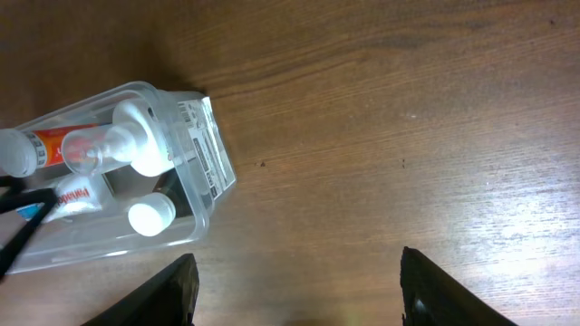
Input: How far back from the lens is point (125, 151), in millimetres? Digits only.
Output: 204
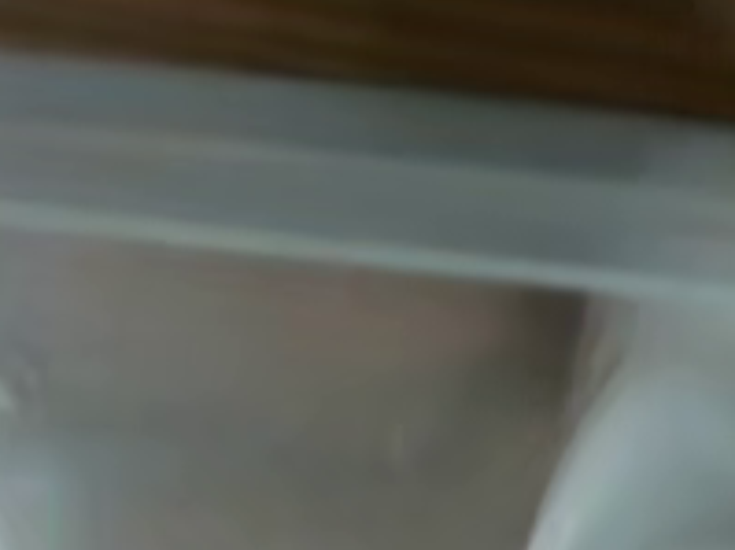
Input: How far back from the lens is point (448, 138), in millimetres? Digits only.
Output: 194
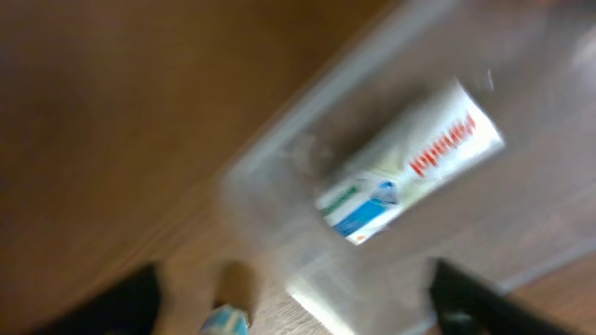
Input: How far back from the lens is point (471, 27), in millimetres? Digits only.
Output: 214
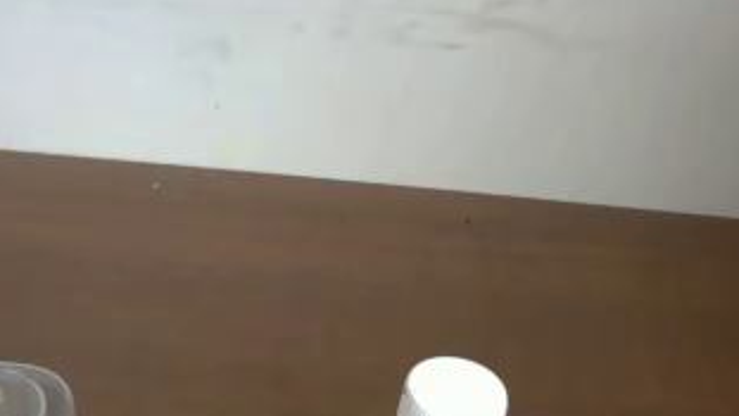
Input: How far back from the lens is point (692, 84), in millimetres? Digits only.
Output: 611
